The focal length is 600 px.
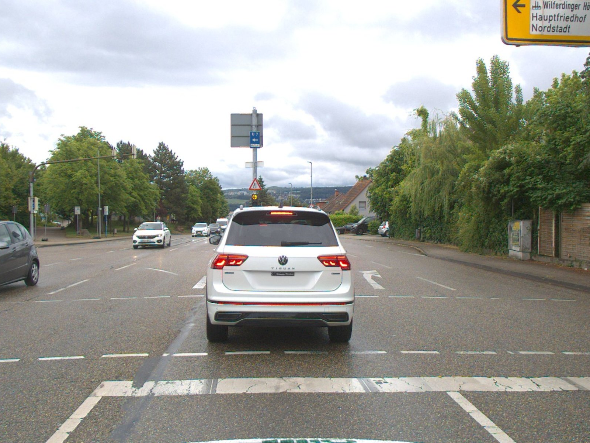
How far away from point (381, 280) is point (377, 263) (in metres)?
6.05

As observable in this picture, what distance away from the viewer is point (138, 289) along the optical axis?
13.4m

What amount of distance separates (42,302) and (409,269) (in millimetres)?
11253

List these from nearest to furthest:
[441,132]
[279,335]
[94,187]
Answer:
[279,335]
[441,132]
[94,187]

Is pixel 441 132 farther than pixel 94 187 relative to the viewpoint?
No

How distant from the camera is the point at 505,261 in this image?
21310mm

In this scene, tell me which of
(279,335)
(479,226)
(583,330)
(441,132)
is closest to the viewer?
(279,335)

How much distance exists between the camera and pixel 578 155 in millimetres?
19865

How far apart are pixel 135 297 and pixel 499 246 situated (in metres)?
17.4

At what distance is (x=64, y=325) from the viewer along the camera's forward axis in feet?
28.8

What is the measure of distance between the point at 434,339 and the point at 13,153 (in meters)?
69.5

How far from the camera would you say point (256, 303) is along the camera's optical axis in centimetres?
667

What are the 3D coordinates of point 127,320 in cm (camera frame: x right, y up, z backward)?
(-257, -145, -909)

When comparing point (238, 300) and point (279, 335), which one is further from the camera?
point (279, 335)

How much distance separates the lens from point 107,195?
217 ft

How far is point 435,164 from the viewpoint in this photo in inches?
1394

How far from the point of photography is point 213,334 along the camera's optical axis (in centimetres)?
707

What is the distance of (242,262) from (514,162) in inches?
666

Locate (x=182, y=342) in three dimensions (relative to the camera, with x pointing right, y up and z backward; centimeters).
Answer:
(-141, -144, -740)

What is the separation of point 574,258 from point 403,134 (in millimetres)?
24153

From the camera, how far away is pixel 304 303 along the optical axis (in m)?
6.65

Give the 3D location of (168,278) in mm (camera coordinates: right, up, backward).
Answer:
(-3423, -1456, -15975)

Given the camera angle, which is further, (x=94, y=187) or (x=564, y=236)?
(x=94, y=187)
